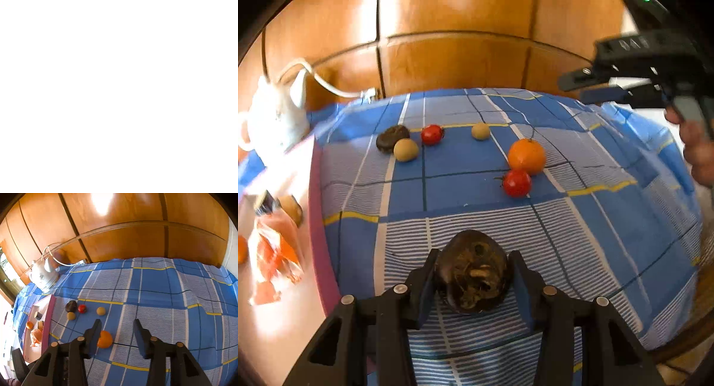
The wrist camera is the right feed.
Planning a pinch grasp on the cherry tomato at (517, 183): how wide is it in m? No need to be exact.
0.03
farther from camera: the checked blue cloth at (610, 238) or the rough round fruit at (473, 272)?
checked blue cloth
